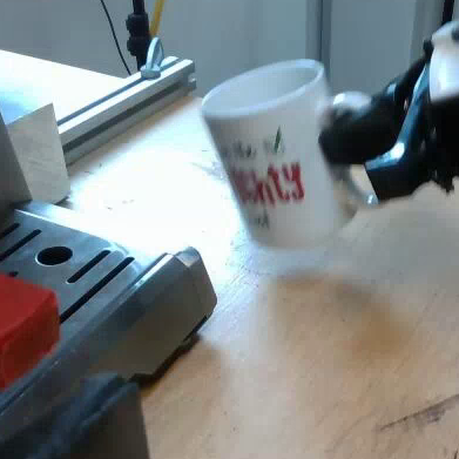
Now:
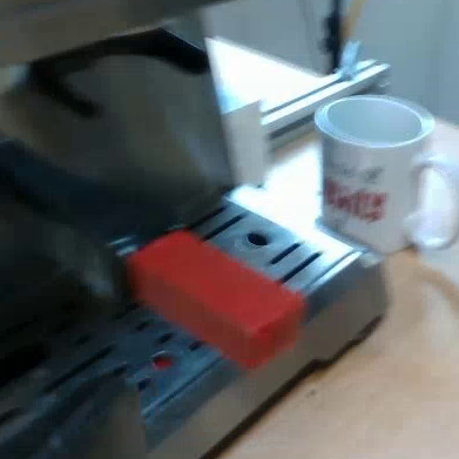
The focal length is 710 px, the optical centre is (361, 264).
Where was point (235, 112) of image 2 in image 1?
[22, 120]
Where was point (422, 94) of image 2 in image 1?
hidden
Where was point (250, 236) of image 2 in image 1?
[50, 251]
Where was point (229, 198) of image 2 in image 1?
[25, 211]
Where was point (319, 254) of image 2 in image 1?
[132, 258]
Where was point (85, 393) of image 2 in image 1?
on the gripper
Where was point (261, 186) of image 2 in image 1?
[65, 198]
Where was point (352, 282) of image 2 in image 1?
[170, 285]
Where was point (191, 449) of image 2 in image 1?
out of view
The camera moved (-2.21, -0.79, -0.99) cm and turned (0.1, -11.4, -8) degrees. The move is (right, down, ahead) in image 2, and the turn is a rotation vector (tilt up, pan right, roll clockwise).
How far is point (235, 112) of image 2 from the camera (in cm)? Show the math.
Same point in image 1: (22, 120)
Lens distortion: small
Corrected for the turn = (22, 120) rotated by (-0.1, 11.4, 8) degrees = (203, 98)
Shift in x = 203 - 235 = -32 px
Pixels from centre = 203 - 361 = -158 px
Depth = (focal length * move right - pixels from centre * move ahead) / shift = (710 * (-2.21) - (-158) * (-0.99)) / (-32) = (-1569.1 - 156.42) / (-32) = -1725.52 / (-32) = 53.9 cm
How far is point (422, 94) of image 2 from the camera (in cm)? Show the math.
Same point in image 1: hidden, so can't triangulate
Depth: about 148.4 cm
